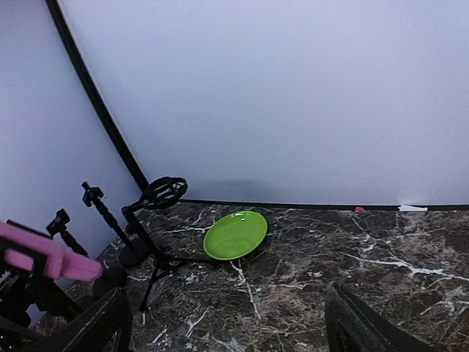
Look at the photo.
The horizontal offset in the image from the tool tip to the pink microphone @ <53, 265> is 138 millimeters left.
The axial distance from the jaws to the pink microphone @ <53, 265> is 49 millimeters.
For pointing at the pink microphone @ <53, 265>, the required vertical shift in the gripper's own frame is down.
